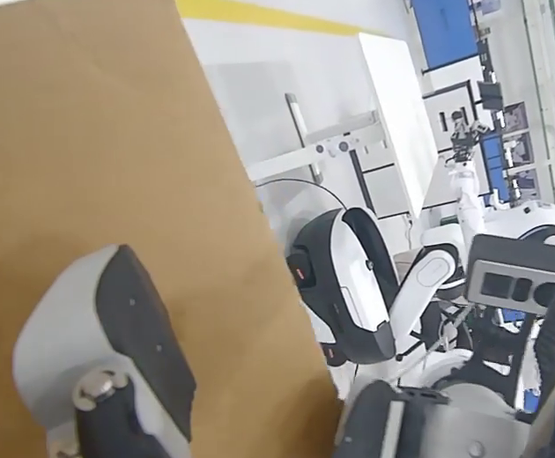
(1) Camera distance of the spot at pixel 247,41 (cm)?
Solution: 213.0 cm
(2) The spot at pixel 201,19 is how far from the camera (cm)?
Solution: 183.5 cm
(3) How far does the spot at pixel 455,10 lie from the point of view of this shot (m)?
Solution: 6.152 m
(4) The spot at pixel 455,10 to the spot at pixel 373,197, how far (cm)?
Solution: 474.5 cm
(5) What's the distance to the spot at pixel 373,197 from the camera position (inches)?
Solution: 122.6 in
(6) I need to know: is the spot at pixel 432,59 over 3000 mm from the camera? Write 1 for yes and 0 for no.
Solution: 1
